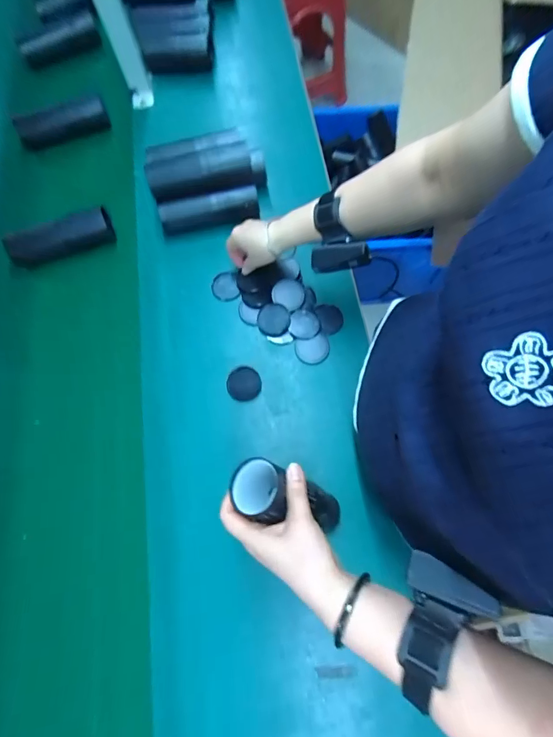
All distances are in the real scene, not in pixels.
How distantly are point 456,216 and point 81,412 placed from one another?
1.979ft

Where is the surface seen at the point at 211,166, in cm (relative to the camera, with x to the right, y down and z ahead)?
(-10.1, -31.5, 59.8)

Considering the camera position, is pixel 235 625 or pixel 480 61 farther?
pixel 480 61

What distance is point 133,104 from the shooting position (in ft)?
2.58

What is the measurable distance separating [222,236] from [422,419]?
509mm

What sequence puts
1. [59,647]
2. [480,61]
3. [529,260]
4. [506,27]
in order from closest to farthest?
[529,260]
[59,647]
[506,27]
[480,61]

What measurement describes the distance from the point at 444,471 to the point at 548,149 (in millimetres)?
203

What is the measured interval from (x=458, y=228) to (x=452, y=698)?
15.40 inches

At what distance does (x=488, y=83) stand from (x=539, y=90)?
1107 mm

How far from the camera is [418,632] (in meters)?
0.29

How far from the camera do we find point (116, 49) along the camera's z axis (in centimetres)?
70.3

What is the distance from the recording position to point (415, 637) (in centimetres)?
29.3

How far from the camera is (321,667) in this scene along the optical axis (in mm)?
473

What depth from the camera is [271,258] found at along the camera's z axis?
0.56m

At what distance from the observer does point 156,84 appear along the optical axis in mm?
773

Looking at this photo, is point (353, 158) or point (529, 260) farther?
point (353, 158)

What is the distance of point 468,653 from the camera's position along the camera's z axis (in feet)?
0.94

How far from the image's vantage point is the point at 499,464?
0.19 meters

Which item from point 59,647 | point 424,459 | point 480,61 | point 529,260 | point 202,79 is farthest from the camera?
point 480,61

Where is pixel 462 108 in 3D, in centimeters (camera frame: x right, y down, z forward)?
(53.0, -74.1, 107.4)

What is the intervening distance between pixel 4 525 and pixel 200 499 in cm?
28.1

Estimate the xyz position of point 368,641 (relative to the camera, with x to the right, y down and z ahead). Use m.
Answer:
(0.071, 0.210, 0.311)
